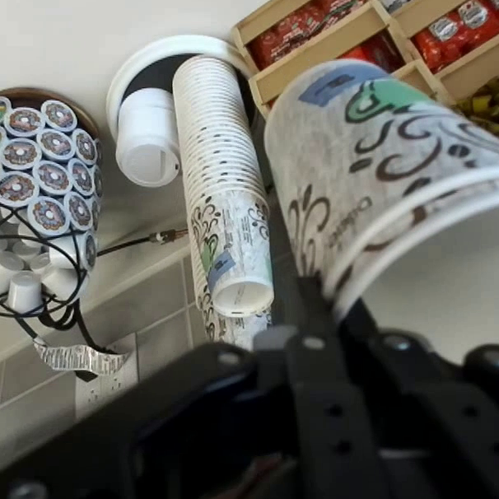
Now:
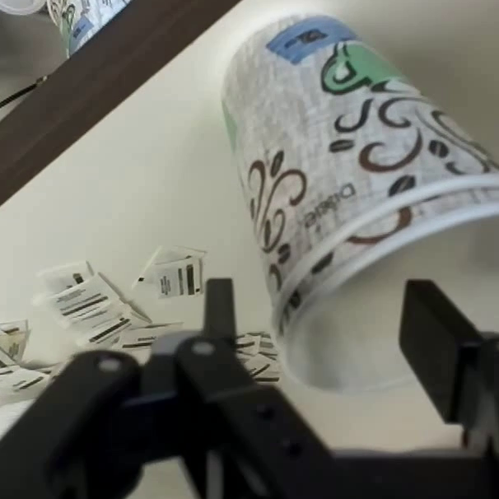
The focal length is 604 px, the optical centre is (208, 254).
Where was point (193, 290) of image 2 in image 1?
out of view
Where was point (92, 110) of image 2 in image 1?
out of view
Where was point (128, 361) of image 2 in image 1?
on the gripper
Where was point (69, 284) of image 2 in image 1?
out of view
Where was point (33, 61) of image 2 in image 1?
[147, 211]
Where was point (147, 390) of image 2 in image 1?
on the gripper
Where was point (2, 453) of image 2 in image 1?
on the gripper
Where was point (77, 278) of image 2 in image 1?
out of view
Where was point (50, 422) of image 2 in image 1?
on the gripper
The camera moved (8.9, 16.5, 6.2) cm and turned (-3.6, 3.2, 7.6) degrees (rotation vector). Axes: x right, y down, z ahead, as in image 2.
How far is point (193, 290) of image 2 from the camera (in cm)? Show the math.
Match in image 1: out of view, so can't triangulate
Depth ≈ 34.1 cm
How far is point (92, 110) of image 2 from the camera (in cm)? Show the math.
Match in image 1: out of view, so can't triangulate
Depth ≈ 24.8 cm
